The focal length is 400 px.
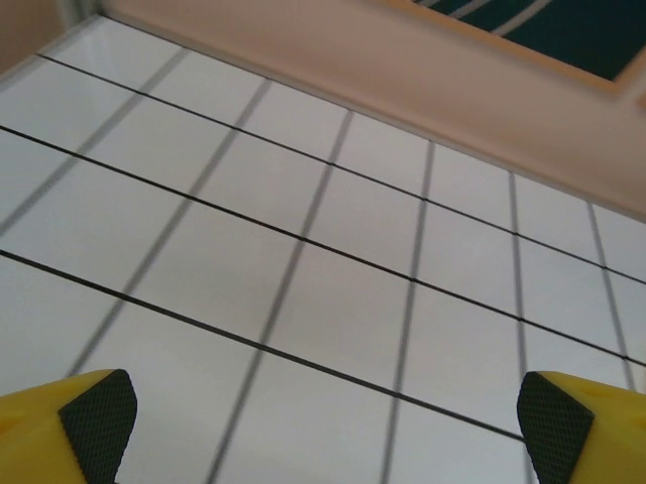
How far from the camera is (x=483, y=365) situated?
307 mm

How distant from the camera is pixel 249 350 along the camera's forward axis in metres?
0.271

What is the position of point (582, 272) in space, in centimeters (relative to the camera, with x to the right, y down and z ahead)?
(26.0, 2.8, 39.3)

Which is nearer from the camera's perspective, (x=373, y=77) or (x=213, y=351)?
(x=213, y=351)

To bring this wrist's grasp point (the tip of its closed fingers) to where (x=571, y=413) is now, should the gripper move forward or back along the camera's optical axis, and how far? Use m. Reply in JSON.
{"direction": "back", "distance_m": 0.019}

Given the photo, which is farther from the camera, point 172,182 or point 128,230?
point 172,182

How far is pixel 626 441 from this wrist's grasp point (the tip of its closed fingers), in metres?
0.056

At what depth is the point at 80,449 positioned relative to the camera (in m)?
0.075

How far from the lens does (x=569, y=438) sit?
0.076 metres

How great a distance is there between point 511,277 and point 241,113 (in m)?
0.309

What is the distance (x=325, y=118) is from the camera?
437 mm

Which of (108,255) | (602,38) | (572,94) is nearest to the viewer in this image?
(108,255)

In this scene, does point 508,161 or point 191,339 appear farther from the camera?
point 508,161

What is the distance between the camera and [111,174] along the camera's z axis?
327mm

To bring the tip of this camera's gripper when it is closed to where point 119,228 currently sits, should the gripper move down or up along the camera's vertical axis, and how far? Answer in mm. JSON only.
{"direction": "up", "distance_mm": 46}

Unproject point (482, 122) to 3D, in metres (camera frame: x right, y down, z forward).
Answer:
(0.189, -0.142, 0.463)

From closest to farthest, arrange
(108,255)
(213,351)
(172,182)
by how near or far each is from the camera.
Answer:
(213,351) < (108,255) < (172,182)

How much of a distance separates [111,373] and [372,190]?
329 mm

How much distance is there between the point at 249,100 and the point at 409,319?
28.0cm

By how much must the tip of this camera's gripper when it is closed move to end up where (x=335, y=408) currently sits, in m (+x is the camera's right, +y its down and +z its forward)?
(0.008, 0.074, 0.168)

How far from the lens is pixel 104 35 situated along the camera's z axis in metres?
0.431

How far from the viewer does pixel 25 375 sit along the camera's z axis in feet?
0.757

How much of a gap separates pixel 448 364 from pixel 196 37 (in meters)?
0.448

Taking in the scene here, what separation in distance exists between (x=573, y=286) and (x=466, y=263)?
0.113 metres

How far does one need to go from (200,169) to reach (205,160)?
0.042ft

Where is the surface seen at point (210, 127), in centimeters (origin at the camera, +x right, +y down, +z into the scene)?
(-10.8, -11.4, 38.8)

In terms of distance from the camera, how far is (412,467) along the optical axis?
9.91 inches
